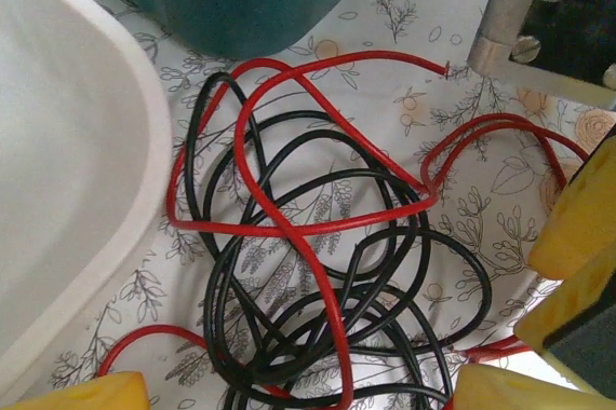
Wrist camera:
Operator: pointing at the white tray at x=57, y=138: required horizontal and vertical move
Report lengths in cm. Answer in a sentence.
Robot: The planar move that aligns the end effector with the white tray at x=57, y=138 is 9.6 centimetres left and 3.4 centimetres up.
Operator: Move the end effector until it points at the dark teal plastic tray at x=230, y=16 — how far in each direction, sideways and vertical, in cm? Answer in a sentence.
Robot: Centering the claw on the dark teal plastic tray at x=230, y=16 means moving it 2.4 centimetres left and 7.7 centimetres up.
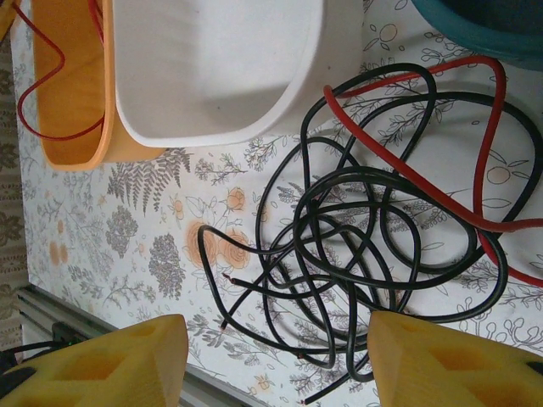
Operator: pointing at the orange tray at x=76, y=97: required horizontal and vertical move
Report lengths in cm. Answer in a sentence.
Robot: The planar move that aligns the end effector with the orange tray is 20.2 centimetres left and 2.8 centimetres up.
